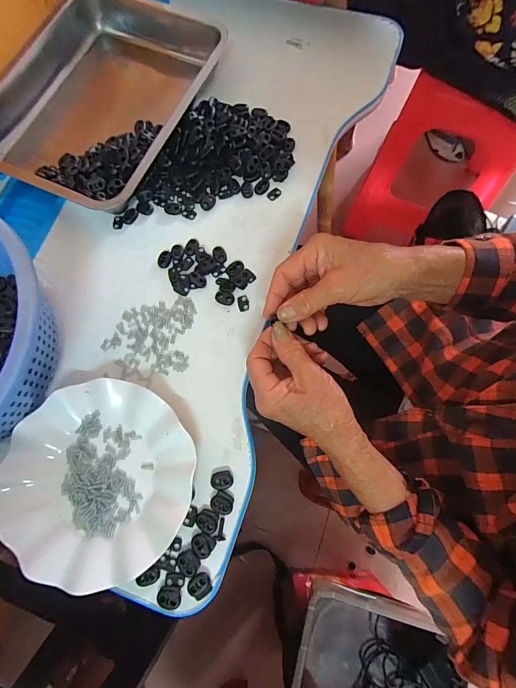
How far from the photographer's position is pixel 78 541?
0.323 meters

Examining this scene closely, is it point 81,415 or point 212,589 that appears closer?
point 212,589

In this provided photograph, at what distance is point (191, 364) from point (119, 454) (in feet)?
0.376

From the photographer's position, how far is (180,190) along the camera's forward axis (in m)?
0.437

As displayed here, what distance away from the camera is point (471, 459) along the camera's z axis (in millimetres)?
318

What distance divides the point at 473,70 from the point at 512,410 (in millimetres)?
732

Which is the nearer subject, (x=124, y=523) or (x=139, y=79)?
(x=124, y=523)

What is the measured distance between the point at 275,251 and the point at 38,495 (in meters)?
0.356

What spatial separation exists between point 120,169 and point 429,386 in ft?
1.425

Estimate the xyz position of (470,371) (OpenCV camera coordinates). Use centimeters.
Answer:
(22.7, 3.0, 37.7)

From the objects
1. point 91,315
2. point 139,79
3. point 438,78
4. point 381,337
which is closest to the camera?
point 91,315

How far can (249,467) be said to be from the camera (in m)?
0.341

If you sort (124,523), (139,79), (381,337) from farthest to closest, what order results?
(139,79)
(381,337)
(124,523)

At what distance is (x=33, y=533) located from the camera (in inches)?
12.58

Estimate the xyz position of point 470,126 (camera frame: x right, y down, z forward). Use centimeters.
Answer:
(47.6, -48.8, 80.6)

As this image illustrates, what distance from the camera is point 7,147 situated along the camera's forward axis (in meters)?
0.451

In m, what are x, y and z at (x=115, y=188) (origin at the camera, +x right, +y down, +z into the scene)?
(-0.163, -0.176, 0.399)

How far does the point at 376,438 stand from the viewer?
0.426 m

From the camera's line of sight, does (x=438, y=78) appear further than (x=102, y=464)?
Yes

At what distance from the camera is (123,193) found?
390 millimetres

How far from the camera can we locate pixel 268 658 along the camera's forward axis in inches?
30.24

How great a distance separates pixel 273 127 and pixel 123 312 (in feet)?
0.990

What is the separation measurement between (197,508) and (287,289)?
22.8 cm
